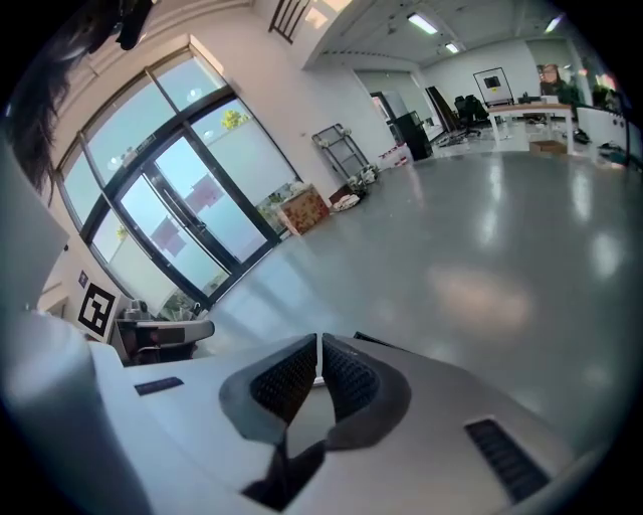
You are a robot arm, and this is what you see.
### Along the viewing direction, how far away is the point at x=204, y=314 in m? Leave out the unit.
2.07

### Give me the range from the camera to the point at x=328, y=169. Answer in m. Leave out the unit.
2.28

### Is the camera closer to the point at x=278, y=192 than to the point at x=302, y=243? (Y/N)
N

